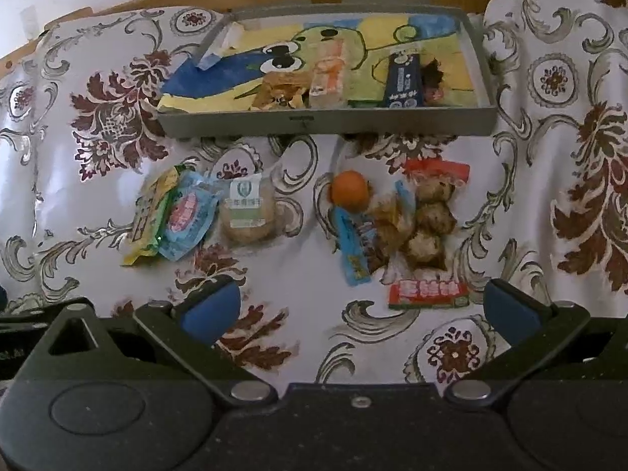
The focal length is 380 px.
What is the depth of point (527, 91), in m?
0.381
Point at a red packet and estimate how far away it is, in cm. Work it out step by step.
Location: (409, 293)
Endpoints: (389, 293), (468, 293)
Span in the image = 468 - 389 = 79 px
Actual span ≈ 6.2 cm
Depth = focal length × actual span / span in the image = 380 × 6.2 / 79 = 29.8 cm
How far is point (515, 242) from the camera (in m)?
0.257
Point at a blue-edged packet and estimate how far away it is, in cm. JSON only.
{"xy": [191, 218], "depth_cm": 32.8}
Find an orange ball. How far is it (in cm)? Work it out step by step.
Location: (350, 192)
Endpoints: (350, 170), (350, 212)
Span in the image = 212 - 170 = 42 px
Actual span ≈ 3.7 cm
Depth = focal length × actual span / span in the image = 380 × 3.7 / 42 = 33.5 cm
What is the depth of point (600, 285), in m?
0.220
